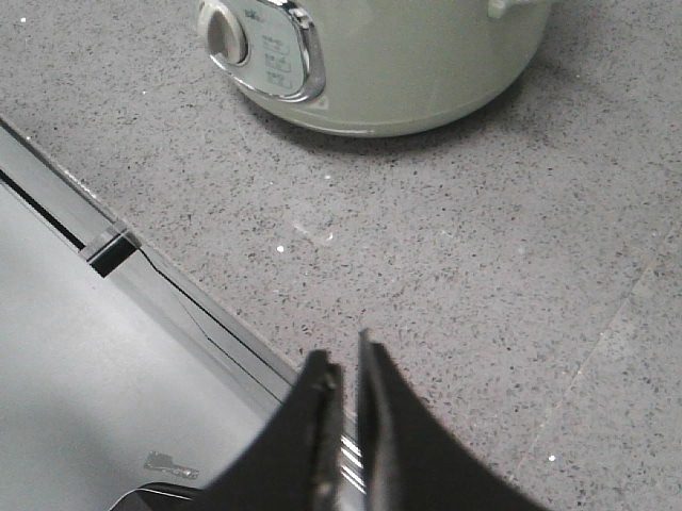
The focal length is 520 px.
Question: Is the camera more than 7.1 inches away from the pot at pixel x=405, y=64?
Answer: yep

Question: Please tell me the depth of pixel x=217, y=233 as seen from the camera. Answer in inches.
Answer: Somewhere near 13.3 inches.

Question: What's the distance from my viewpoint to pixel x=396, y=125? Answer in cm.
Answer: About 33.1 centimetres from the camera.

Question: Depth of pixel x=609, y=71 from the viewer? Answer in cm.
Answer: I'd estimate 39.4 centimetres.

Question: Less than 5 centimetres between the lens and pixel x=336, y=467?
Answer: nope

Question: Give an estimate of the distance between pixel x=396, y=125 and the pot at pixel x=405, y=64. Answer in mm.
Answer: Around 45 millimetres.

